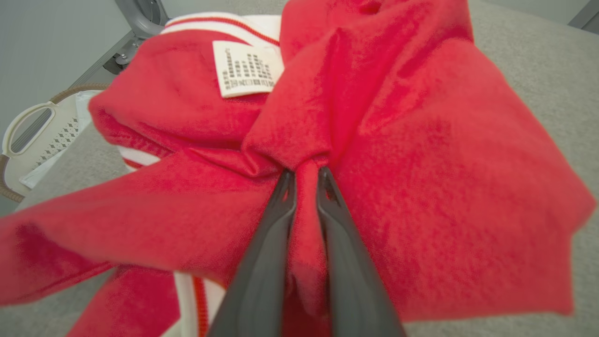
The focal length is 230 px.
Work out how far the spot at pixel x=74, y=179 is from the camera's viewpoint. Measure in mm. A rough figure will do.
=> 119
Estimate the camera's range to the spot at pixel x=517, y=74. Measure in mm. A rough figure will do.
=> 132
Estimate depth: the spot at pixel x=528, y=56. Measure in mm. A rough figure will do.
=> 141
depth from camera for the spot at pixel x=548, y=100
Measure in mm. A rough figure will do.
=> 122
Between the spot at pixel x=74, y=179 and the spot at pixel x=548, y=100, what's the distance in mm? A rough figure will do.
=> 268
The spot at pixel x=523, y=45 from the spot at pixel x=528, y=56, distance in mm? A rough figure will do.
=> 13
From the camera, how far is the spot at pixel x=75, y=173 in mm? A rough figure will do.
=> 121
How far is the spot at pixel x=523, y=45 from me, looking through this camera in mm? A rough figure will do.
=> 147
